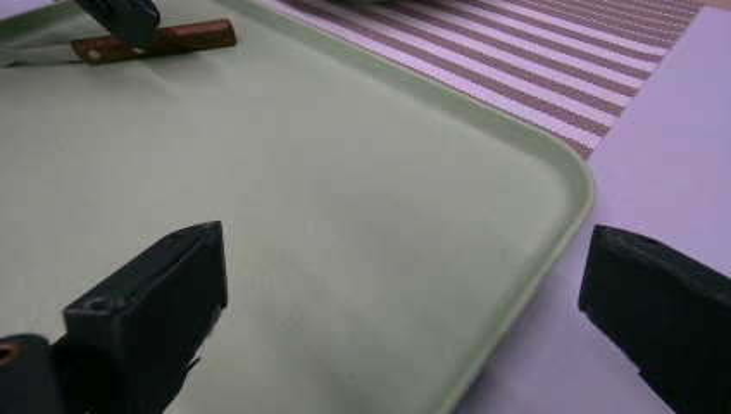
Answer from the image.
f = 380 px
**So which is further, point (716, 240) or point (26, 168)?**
Point (26, 168) is farther.

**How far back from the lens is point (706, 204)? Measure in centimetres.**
16.5 cm from the camera.

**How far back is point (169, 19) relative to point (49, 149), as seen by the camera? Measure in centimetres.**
By about 9.0 cm.

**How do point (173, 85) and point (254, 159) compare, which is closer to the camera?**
Looks like point (254, 159).

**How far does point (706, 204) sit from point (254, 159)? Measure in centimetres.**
Best guess: 20.9 cm.

